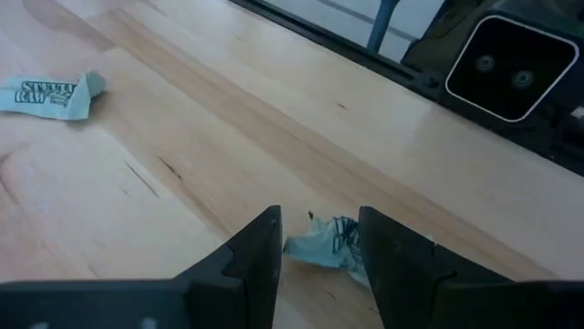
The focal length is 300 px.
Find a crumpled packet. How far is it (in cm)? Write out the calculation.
Pixel: (324, 245)
Edges: (326, 267), (345, 216)
Apparent span = √((345 − 326)² + (267 − 216)²) = 54 px
Physical span ≈ 1.9 cm
Distance from the camera = focal length × physical span / apparent span = 300 × 1.9 / 54 = 10.6 cm
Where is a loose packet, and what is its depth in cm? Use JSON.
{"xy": [51, 93], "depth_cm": 15.2}
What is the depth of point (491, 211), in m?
0.132
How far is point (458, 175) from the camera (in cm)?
14.4
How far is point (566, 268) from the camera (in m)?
0.118
